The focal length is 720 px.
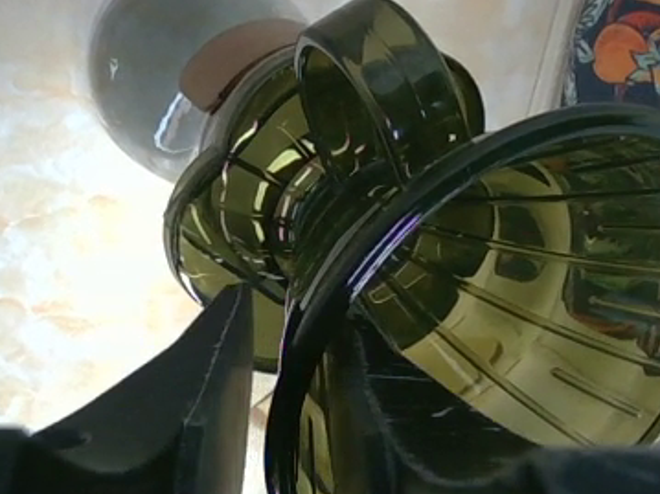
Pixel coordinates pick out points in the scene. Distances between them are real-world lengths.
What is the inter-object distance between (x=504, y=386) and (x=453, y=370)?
0.041ft

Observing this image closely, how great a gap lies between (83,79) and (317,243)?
164 millimetres

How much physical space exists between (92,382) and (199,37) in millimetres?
172

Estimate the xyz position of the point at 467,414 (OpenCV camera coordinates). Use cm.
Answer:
(1.6, 2.0, 8.6)

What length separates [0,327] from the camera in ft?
1.000

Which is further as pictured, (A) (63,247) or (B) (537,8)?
(B) (537,8)

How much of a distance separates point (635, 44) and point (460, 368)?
0.199 m

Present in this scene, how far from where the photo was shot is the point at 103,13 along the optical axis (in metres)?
0.264

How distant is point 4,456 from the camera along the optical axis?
36mm

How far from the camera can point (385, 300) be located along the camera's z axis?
0.559 feet

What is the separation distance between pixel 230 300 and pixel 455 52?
0.251 meters

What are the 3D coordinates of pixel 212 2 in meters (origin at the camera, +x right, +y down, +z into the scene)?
(-0.047, -0.097, 0.279)

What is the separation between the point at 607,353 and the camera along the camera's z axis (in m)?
0.169

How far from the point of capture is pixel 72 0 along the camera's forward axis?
256 mm

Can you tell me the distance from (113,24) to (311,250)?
0.162 m

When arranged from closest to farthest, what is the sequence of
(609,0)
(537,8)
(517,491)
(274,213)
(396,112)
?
(517,491)
(396,112)
(274,213)
(609,0)
(537,8)

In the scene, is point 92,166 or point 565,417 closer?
point 565,417

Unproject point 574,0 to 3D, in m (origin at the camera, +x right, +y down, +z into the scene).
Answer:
(0.119, -0.121, 0.354)

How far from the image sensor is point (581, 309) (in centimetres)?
17.1

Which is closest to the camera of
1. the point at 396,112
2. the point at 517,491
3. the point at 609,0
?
the point at 517,491

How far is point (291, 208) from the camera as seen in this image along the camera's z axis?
16.5 centimetres

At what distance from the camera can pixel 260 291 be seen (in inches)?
6.76
